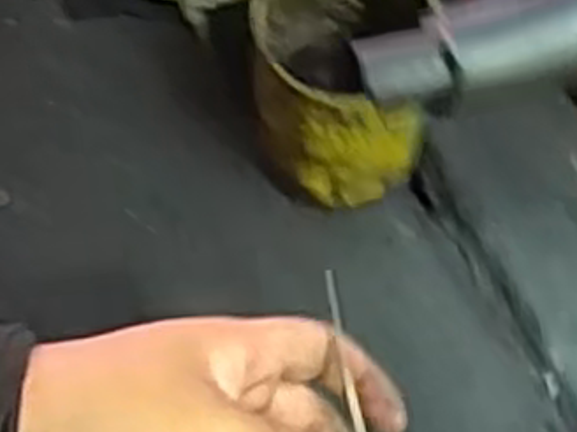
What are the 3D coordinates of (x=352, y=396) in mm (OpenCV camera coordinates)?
(22, 61, 439)

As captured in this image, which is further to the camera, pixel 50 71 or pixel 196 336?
pixel 50 71

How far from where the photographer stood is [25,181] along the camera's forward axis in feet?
2.042

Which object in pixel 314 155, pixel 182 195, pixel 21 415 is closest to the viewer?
pixel 21 415

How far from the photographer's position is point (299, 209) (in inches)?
23.85

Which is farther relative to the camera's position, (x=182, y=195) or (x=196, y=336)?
(x=182, y=195)

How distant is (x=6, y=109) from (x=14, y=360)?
0.265 metres

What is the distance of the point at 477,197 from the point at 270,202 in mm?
100

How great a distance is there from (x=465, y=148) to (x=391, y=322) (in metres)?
0.097

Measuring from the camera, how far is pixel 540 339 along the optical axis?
0.587m

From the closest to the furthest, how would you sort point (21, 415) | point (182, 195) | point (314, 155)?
point (21, 415) → point (314, 155) → point (182, 195)

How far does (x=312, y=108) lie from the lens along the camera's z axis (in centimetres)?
51.0

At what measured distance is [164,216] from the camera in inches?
24.18

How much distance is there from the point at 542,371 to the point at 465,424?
0.044m

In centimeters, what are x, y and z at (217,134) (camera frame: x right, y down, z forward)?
(-3.5, -4.0, 62.1)

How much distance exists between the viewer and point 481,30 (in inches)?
14.40

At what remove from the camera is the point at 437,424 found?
0.570 meters

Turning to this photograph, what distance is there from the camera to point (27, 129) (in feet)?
2.075

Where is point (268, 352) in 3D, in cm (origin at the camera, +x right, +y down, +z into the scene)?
(-0.7, 4.6, 43.0)

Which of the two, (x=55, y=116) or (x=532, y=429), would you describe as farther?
(x=55, y=116)

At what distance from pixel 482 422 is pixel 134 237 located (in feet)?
0.602

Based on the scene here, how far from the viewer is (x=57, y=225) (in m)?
0.612

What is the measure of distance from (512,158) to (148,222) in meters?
0.179
